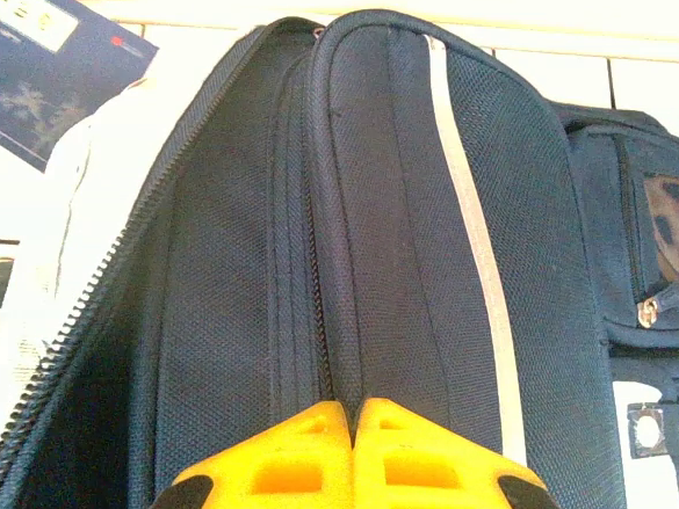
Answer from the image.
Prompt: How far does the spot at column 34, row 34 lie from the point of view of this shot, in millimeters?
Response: Depth: 369 millimeters.

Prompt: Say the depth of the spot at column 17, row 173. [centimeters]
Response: I'd estimate 35.3 centimeters.

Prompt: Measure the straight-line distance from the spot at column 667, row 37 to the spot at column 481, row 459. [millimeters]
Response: Approximately 493 millimeters.

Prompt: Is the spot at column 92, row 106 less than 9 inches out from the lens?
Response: No

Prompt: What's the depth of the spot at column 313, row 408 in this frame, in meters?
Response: It's 0.085 meters away.

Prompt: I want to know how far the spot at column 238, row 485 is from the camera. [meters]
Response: It's roughly 0.062 meters from the lens.

